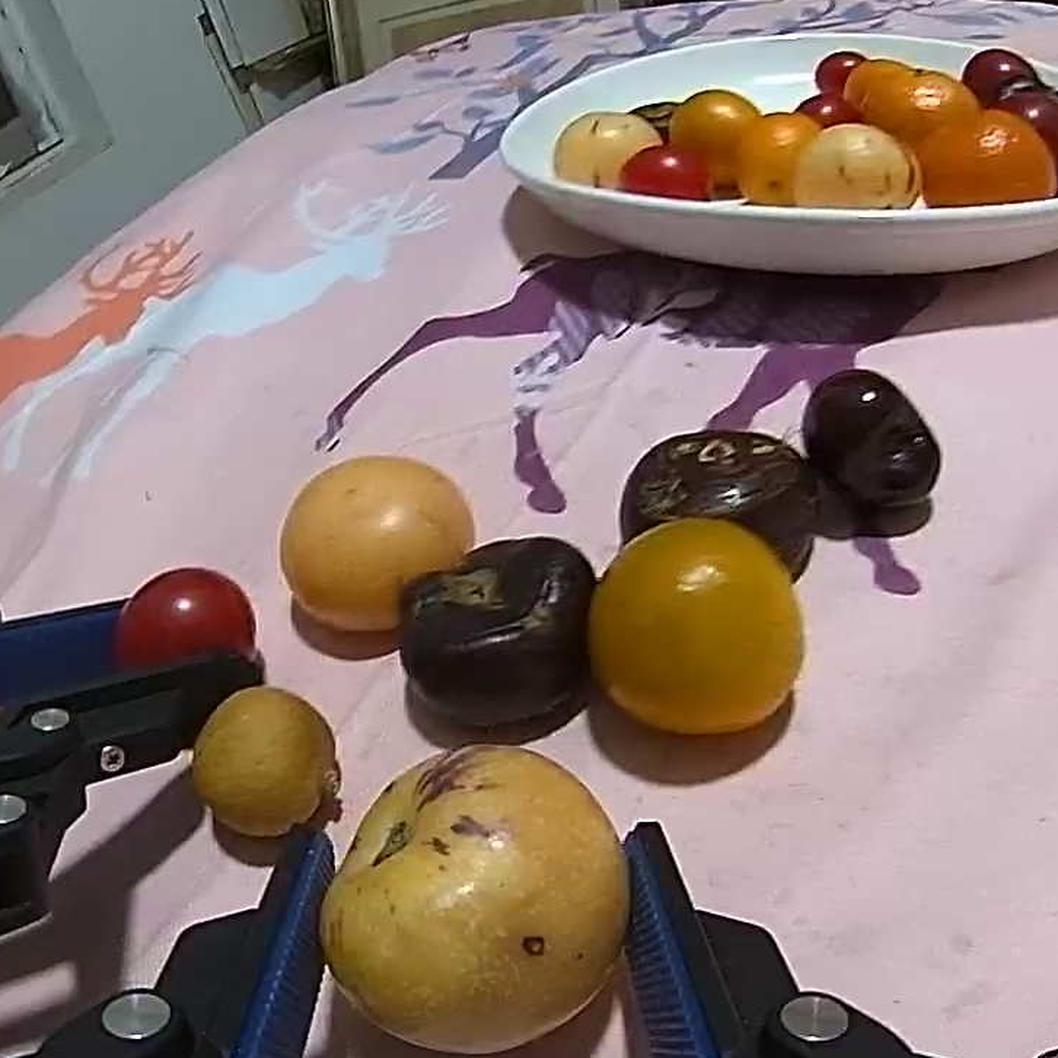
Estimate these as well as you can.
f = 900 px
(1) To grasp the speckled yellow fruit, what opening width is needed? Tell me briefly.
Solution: Probably around 0.037 m.
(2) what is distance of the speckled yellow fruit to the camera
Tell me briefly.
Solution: 0.097 m, roughly.
